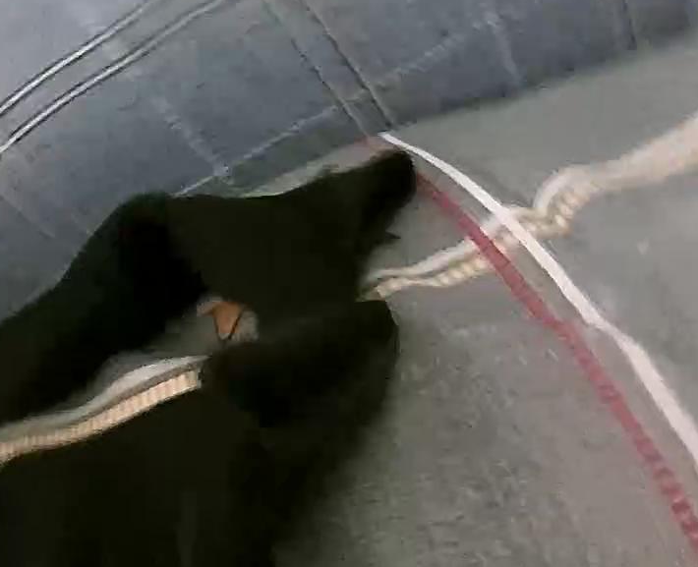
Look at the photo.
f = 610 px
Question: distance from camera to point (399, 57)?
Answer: 0.276 m

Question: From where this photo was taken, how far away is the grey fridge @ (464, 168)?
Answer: No grey fridge in view

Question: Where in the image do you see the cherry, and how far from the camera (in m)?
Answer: Not in view

